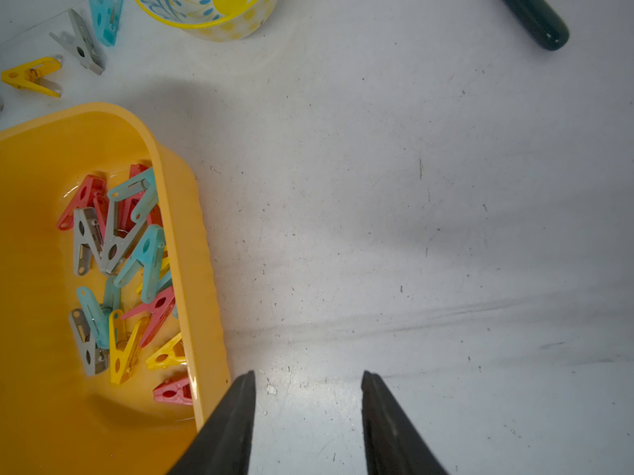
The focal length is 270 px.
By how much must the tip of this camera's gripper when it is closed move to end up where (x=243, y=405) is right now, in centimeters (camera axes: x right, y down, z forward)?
(-2.0, -0.4, -1.5)

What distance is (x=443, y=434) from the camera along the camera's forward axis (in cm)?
19.8

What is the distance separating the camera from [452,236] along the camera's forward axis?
0.657 ft

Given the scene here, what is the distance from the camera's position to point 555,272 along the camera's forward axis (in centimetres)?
19.1

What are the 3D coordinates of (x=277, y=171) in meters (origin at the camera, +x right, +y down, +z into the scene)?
(-0.033, -0.050, 0.218)

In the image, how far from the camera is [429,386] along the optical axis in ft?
0.657

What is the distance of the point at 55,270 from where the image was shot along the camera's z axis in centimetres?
23.1

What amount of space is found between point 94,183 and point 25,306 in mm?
105

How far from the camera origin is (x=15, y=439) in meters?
0.184

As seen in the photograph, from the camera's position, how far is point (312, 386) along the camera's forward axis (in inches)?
8.29

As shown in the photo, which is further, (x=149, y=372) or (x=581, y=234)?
(x=149, y=372)

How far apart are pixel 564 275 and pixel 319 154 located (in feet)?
0.635

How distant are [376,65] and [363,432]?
225 millimetres

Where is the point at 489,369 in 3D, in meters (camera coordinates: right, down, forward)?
(0.124, 0.089, 0.195)

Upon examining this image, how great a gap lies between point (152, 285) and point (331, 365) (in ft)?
0.505

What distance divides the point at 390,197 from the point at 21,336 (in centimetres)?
30.3

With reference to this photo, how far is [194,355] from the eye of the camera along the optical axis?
156 millimetres

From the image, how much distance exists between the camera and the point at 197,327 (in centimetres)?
16.7

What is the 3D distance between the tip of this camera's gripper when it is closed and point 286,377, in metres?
0.132

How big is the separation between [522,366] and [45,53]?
479 millimetres

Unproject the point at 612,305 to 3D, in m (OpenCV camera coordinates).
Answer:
(0.202, 0.043, 0.187)

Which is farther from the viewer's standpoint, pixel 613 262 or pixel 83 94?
pixel 83 94

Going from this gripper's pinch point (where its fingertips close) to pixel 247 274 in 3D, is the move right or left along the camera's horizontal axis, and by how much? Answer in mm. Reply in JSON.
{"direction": "left", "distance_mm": 56}

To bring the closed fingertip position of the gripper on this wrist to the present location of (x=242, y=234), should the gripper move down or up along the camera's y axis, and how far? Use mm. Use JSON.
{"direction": "up", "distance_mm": 53}
